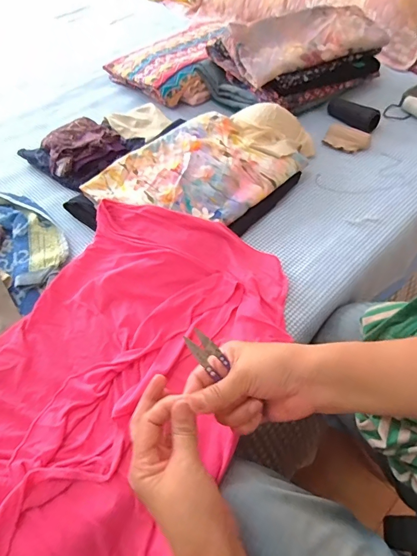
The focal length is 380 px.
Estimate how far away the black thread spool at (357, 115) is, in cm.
74.0
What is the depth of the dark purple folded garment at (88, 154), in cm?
69.3
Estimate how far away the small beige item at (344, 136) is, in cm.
69.6
